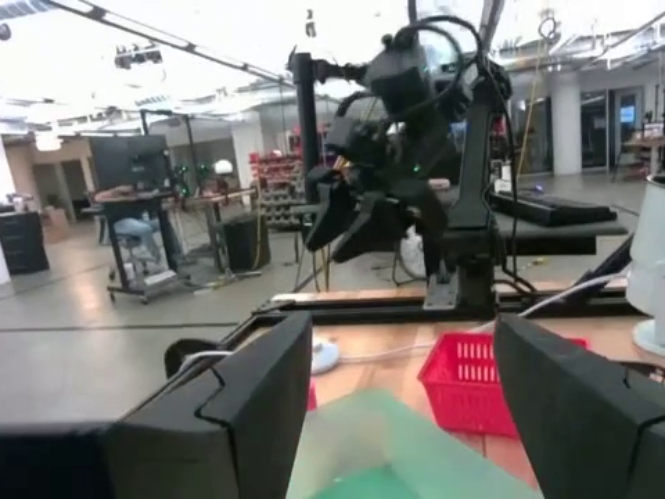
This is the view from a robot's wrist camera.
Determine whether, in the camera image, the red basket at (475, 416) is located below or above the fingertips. Below
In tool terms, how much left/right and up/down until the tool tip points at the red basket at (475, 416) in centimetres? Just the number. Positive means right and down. 9, 23
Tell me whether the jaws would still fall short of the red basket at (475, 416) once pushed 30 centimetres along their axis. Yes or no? No
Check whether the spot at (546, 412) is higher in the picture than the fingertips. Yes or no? No
